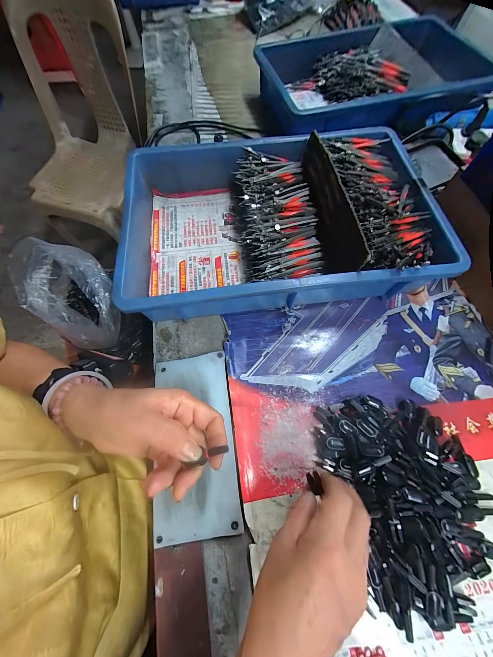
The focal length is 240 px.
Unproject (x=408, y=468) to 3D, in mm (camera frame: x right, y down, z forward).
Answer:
(175, 151, 254)

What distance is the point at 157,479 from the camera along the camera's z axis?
0.189m

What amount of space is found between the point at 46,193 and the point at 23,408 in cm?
98.2

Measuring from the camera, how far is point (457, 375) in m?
0.315

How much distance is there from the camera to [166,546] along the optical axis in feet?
0.803

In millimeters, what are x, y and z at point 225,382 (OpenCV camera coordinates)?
(-28, 70, 306)

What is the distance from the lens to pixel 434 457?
10.32 inches

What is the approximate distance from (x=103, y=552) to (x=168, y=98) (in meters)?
0.873

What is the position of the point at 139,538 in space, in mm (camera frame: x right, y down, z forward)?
(-127, 249, 279)

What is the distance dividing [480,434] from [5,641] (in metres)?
0.459

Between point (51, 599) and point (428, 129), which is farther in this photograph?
point (428, 129)

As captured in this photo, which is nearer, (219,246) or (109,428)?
(109,428)

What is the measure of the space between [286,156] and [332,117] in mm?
145

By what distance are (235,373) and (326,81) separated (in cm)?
68.8

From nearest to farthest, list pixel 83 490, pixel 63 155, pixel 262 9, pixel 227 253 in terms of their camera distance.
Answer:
pixel 83 490, pixel 227 253, pixel 262 9, pixel 63 155

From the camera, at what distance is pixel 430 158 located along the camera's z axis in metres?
0.452

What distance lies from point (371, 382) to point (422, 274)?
5.80 inches

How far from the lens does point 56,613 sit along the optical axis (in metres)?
0.165

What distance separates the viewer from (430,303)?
13.90 inches

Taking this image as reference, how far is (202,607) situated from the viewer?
234 millimetres

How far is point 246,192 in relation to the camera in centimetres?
37.1

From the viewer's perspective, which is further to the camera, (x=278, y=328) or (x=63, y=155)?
(x=63, y=155)

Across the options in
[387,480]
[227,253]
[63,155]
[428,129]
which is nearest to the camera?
[387,480]
